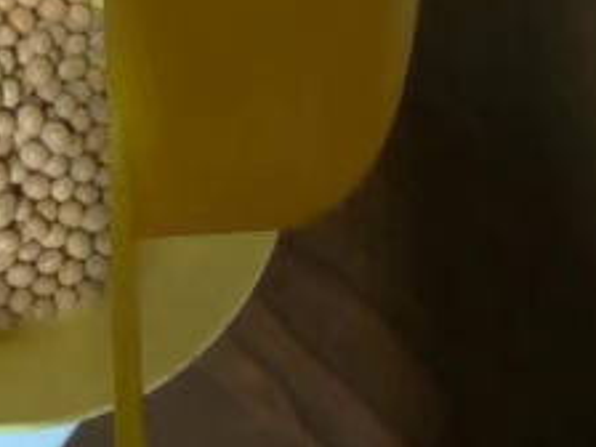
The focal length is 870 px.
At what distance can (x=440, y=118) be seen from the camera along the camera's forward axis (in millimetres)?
310

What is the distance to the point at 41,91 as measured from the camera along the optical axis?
0.20 m

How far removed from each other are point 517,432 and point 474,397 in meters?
0.02

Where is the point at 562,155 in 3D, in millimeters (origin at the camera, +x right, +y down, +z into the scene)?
(91, -24, 334)

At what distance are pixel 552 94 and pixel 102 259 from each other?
0.621 feet

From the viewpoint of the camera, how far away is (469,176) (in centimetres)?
31.6

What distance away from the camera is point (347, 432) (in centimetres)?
29.5

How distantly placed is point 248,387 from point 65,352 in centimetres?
9.7

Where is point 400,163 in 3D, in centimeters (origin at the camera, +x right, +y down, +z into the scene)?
(3.2, -2.0, 30.3)

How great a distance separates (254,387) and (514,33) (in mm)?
154

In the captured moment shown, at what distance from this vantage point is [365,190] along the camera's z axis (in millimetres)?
297

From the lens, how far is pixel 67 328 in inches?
7.90

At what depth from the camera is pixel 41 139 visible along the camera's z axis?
0.649 feet

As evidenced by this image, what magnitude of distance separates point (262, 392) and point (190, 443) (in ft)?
0.09

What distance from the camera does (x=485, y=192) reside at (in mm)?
319

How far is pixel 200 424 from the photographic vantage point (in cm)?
27.1

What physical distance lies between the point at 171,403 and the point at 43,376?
0.09 metres

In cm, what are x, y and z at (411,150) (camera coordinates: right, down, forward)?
(3.6, -2.4, 30.5)
